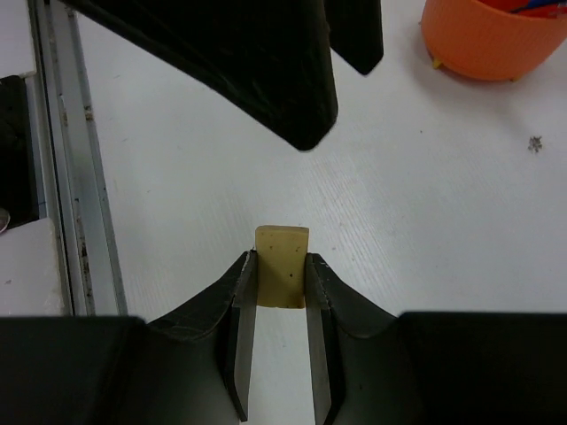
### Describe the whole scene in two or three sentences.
The black jaws of a gripper are closed around a small tan block above a plain, pale surface. Another dark shape hangs in from the top, and an orange round container with something blue inside is partly visible at the top right. Along the left edge there are metallic strips and a dark area.

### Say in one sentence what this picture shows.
A dark gripper holds a small tan block over a pale surface, with part of an orange container at the top right.

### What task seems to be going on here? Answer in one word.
Grasping

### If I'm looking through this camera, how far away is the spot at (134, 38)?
approximately 76 millimetres

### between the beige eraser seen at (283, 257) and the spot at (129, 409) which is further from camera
the beige eraser seen at (283, 257)

